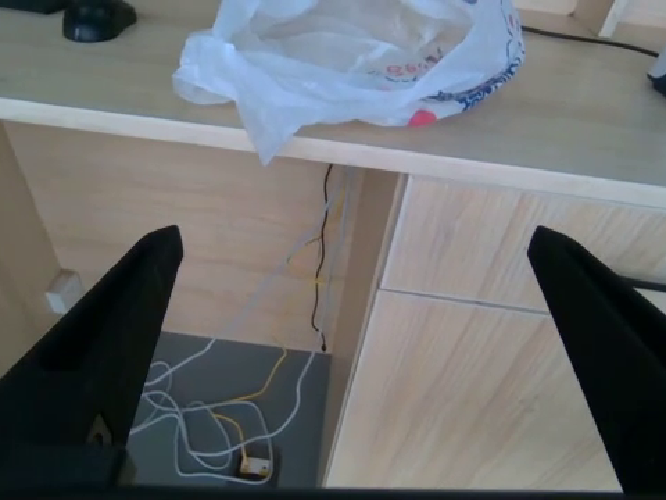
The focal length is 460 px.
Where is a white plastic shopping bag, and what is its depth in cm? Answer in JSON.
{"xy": [354, 56], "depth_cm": 45.7}
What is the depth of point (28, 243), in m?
1.051
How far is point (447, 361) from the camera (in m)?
0.525
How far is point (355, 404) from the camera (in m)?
0.603
